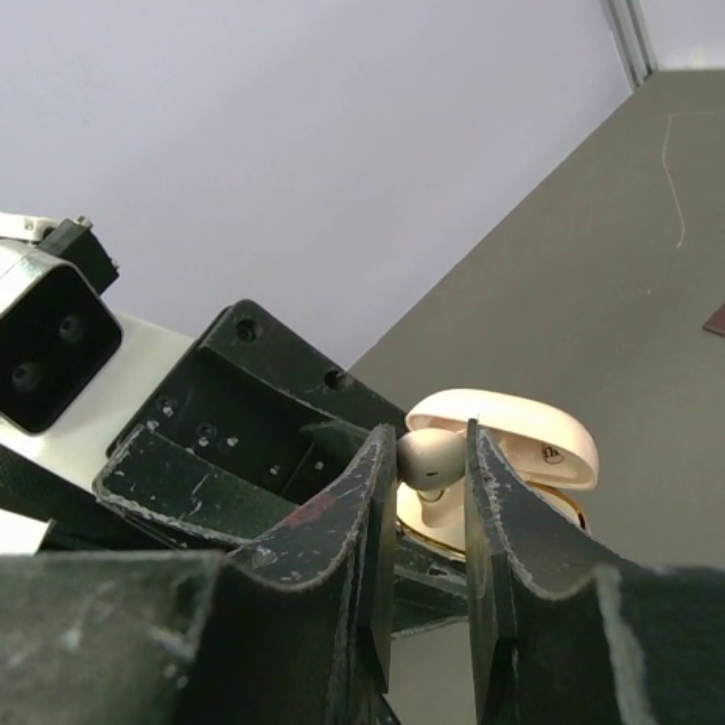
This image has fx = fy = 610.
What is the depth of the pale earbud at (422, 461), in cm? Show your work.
Actual span ≈ 1.3 cm
Opposite edges: (397, 461), (464, 461)
Span in pixels = 464 - 397 = 67 px
Depth = focal length · actual span / span in pixels = 610 · 1.3 / 67 = 11.8 cm
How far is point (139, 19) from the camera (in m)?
0.50
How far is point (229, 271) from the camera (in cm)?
61.2
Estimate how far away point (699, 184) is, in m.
0.59
